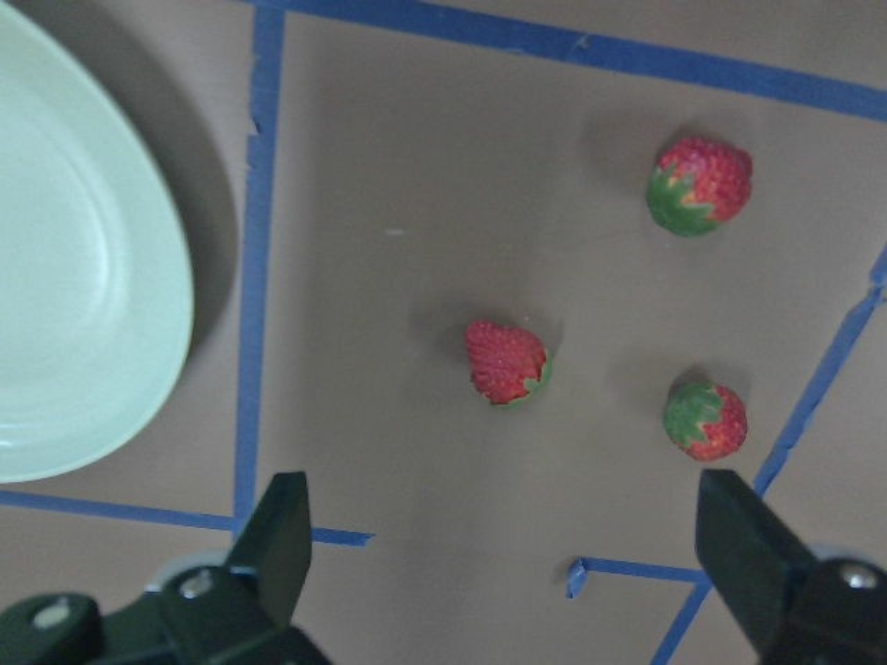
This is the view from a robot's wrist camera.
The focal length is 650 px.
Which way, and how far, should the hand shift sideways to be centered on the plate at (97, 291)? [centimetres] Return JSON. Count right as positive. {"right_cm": -14.7}
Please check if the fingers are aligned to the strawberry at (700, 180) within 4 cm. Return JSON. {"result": false}
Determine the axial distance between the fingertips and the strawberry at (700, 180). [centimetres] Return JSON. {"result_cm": 6.1}
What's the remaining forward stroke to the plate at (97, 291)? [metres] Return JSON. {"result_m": 0.089}
